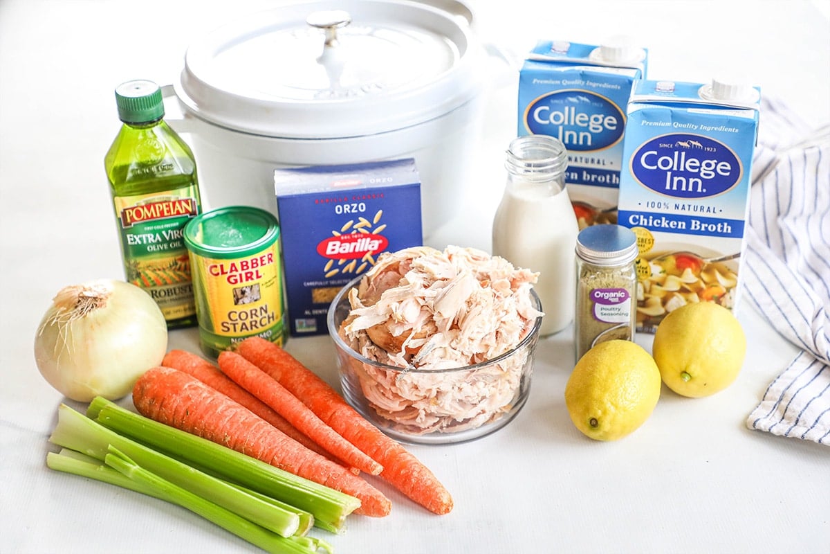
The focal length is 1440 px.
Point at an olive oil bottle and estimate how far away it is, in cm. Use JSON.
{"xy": [153, 200], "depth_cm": 109.2}
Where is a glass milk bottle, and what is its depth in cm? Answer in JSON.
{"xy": [539, 224], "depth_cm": 109.4}
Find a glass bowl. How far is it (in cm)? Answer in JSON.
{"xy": [433, 388], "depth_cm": 99.9}
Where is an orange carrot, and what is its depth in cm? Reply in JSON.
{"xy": [242, 432], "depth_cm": 100.9}
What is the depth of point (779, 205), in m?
1.24
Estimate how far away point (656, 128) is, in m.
1.05
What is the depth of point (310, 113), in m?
1.10
